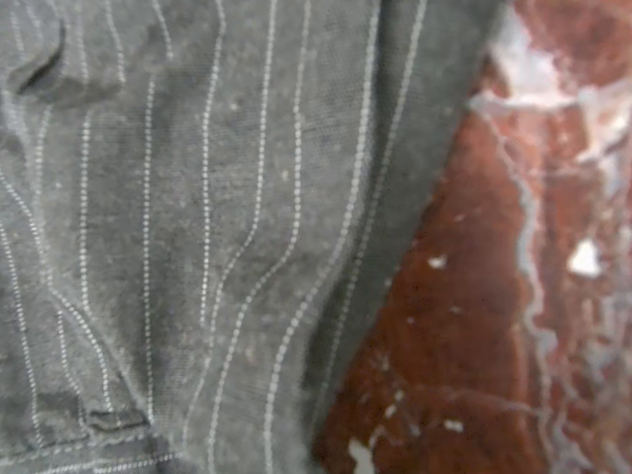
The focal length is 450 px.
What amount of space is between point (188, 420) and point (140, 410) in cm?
2.0

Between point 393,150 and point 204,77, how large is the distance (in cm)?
3.9

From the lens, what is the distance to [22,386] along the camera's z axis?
114mm

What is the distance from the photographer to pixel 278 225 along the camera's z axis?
8.4cm

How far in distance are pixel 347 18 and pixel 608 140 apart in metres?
0.04

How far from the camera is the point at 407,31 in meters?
0.08

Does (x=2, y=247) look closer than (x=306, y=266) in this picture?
No

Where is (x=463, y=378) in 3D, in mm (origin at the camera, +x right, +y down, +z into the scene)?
(24, 23, 81)

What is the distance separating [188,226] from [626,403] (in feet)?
0.25

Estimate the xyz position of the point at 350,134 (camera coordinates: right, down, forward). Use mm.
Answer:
(5, -16, 78)

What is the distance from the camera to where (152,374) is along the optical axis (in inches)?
3.68

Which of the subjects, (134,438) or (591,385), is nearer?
(591,385)

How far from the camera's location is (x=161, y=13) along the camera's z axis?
89 millimetres

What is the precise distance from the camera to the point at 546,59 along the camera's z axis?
0.07 meters

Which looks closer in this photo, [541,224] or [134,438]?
[541,224]

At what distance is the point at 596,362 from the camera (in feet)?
0.24

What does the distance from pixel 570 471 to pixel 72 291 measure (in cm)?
9.6

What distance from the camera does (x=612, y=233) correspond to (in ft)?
0.23

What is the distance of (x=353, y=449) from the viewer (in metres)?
0.09

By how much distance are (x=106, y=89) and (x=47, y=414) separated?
83mm

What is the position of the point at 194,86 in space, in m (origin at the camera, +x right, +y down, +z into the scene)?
(-0.025, -0.028, 0.088)
